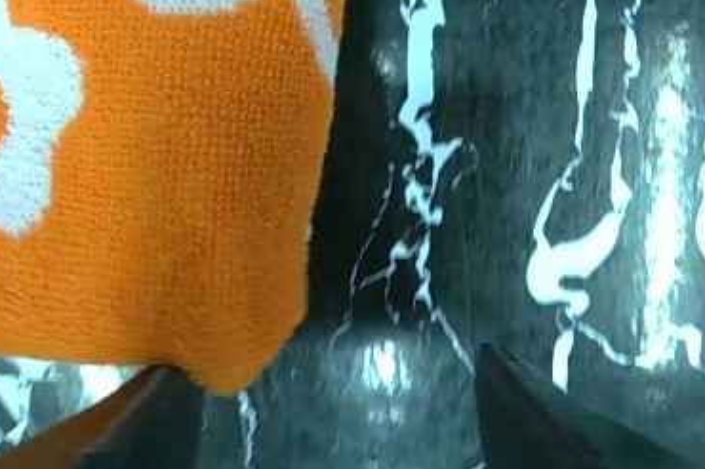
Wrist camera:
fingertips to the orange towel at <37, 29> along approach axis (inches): 1.2
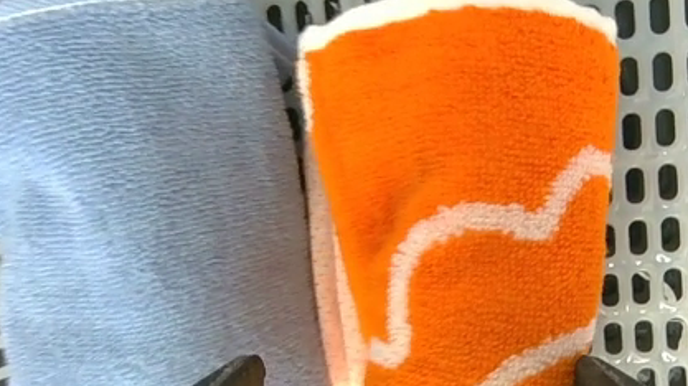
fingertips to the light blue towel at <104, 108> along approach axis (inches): 2.2
